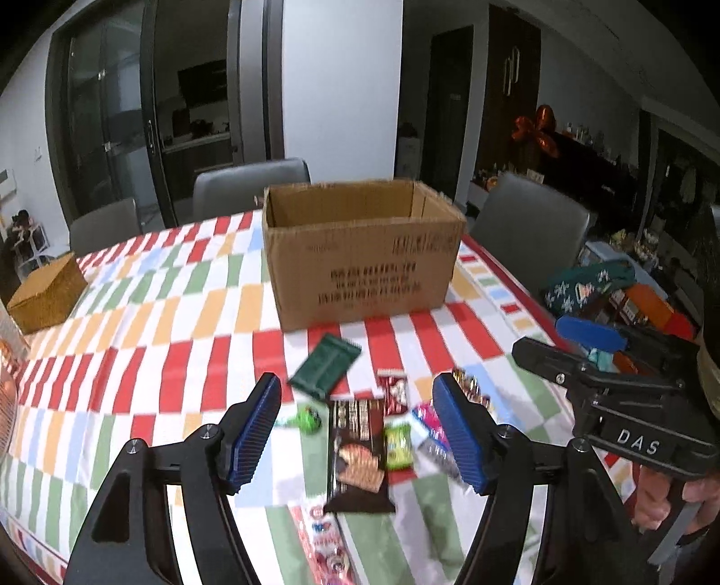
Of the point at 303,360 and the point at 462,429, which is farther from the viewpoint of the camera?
the point at 303,360

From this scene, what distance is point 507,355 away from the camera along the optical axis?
1.088 ft

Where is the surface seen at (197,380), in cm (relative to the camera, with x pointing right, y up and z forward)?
(-19.4, -9.1, 28.9)

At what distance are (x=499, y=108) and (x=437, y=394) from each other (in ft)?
9.06

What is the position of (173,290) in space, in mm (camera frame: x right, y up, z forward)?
(-329, 27, 417)

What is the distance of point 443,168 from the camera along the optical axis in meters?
2.82

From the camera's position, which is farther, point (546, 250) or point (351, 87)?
point (351, 87)

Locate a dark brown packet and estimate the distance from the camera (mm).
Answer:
[357,451], 228 mm

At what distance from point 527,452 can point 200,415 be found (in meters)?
0.31

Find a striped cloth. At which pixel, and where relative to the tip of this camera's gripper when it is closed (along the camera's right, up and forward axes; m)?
(149,325), offset (-0.331, 0.005, 0.221)

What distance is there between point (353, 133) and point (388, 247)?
1234mm

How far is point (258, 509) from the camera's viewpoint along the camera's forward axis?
190mm

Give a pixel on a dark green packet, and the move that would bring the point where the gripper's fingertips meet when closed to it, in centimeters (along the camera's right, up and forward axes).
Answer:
[325, 366], offset (-3.5, -3.3, 17.6)

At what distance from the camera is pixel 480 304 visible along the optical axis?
0.41 metres

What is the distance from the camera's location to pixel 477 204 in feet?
7.34

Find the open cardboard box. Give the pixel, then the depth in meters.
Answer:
[364,256], 0.297 meters

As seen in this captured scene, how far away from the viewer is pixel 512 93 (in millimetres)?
1635

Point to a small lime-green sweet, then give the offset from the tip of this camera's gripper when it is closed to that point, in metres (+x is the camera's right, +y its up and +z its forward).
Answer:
(398, 446), offset (0.040, -0.096, 0.102)

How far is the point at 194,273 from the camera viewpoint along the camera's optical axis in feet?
1.50

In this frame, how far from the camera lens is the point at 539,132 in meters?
1.78

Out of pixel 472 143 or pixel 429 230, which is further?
pixel 472 143

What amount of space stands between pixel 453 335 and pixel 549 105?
10.045 feet
